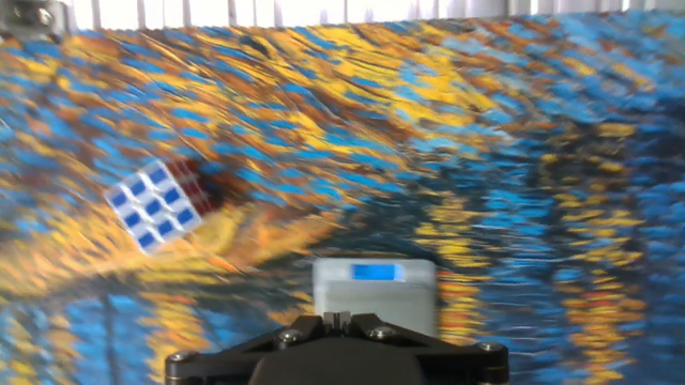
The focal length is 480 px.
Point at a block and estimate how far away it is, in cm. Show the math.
Location: (161, 202)
Edge pixels: (123, 224), (199, 181)
Apparent span = √((199 − 123)² + (224 − 181)²) = 87 px
Actual span ≈ 6.9 cm
Distance from the camera = focal length × actual span / apparent span = 480 × 6.9 / 87 = 38.1 cm
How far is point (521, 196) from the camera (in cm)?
43.4
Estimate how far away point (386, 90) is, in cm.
42.6
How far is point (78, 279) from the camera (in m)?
0.443
